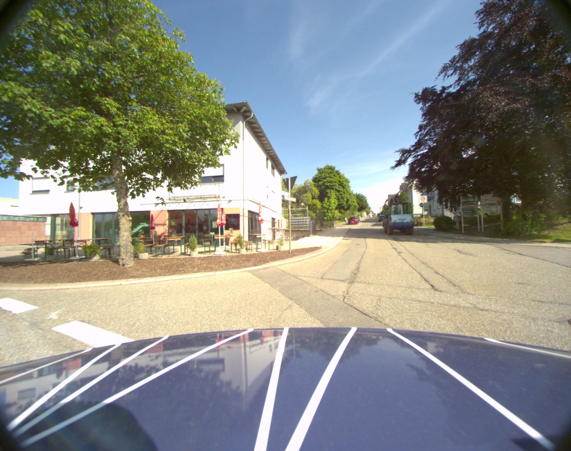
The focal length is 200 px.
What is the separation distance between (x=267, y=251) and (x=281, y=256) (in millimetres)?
1388

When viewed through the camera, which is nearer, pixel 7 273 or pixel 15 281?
pixel 15 281

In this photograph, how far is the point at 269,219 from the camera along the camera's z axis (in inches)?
769

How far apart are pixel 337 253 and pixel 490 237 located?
11.0m

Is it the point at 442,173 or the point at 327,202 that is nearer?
the point at 442,173

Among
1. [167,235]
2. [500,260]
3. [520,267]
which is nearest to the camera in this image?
[520,267]

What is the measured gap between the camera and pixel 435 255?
26.7 ft

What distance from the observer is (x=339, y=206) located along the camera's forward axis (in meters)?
35.6

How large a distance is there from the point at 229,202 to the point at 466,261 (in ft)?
38.4

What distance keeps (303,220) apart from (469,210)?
19.1 meters

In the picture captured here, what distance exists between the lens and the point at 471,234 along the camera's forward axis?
13.7 metres

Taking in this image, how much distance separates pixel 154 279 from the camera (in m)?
6.06

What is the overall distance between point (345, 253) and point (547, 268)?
5.80 m

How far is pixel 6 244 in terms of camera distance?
22.0 m

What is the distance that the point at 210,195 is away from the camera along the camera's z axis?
13.0 metres

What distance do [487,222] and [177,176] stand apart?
21936 mm

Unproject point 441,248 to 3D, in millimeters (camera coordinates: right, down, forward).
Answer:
(7181, 983, 9319)

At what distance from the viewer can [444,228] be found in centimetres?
1743

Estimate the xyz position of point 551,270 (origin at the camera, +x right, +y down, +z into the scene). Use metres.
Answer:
(7.37, 1.20, 5.58)

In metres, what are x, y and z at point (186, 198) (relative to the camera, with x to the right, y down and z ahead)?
(-6.66, -1.96, 13.35)

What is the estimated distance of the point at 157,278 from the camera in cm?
610

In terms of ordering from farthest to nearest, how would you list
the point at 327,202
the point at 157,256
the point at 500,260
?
1. the point at 327,202
2. the point at 157,256
3. the point at 500,260

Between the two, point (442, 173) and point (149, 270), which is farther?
point (442, 173)
